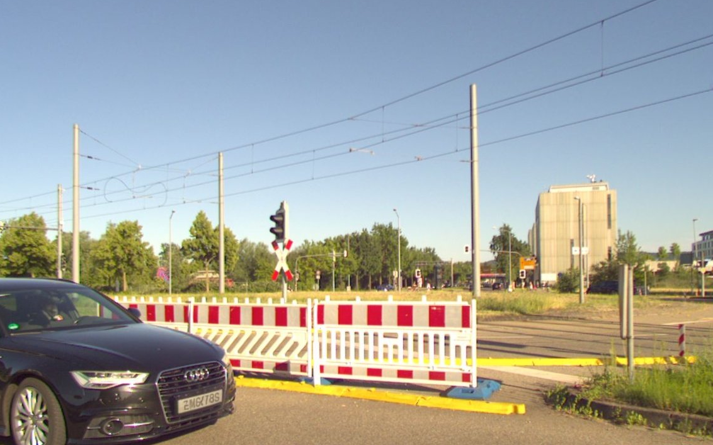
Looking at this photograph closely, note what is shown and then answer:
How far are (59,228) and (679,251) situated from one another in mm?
59727

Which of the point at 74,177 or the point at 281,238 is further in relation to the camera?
the point at 74,177

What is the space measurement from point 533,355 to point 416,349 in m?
2.19

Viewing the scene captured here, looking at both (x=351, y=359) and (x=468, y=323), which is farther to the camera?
(x=351, y=359)

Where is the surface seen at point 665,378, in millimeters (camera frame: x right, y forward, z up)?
(2995, 6089, -1474)

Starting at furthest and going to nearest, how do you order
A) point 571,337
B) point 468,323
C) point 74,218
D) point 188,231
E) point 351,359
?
1. point 188,231
2. point 74,218
3. point 571,337
4. point 351,359
5. point 468,323

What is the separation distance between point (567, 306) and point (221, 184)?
2257 cm

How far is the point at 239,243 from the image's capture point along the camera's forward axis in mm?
79453

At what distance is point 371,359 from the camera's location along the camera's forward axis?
956 cm

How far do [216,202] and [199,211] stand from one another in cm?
4374

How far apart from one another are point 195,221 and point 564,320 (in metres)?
66.7

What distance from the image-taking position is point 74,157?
30.8 m

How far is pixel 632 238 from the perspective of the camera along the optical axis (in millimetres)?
73706

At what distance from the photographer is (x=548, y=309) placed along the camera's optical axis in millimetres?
21212

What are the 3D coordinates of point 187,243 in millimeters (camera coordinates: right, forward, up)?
(-21083, 77776, -2542)

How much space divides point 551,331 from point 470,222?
11028 mm

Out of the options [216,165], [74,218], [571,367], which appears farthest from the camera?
[216,165]

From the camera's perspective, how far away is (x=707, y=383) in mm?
5911

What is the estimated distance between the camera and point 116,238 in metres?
73.2

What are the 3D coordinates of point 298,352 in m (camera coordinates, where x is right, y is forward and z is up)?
(-0.98, 10.45, -2.14)

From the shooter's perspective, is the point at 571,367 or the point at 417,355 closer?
the point at 571,367

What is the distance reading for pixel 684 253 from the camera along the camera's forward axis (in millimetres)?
66219

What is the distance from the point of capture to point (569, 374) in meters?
8.02
